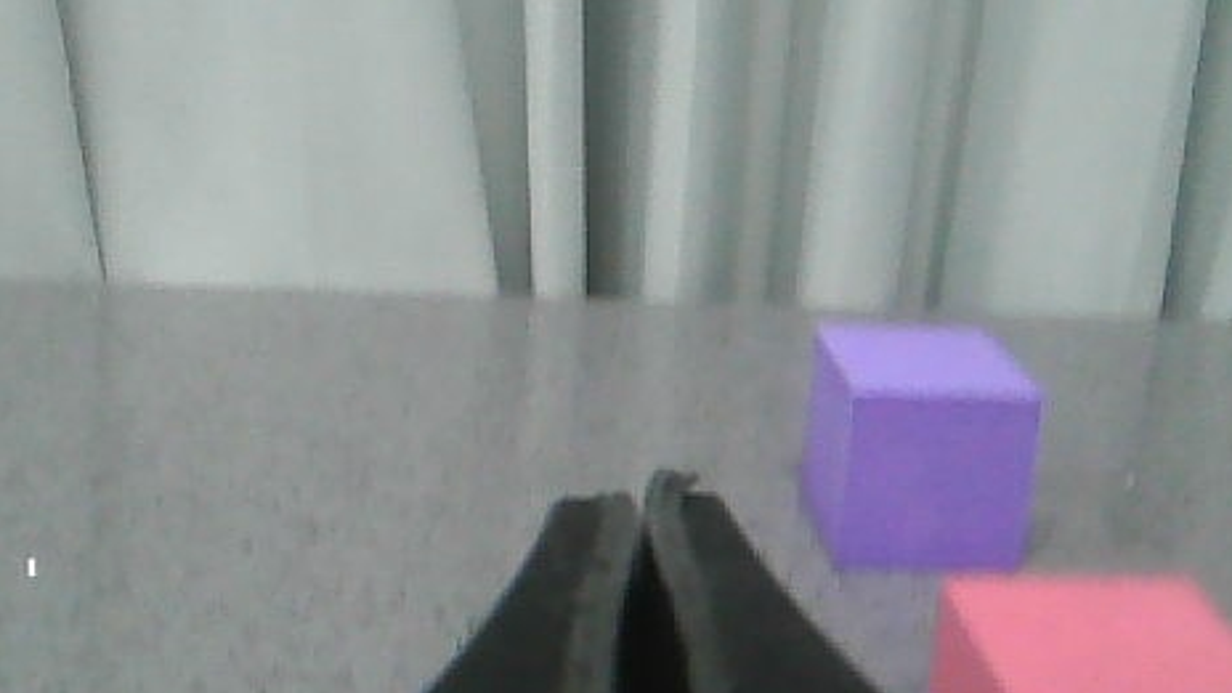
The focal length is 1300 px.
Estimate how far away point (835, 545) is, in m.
0.422
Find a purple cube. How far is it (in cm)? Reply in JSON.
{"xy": [925, 415], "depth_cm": 40.8}
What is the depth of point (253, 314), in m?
0.627
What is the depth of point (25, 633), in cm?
36.3
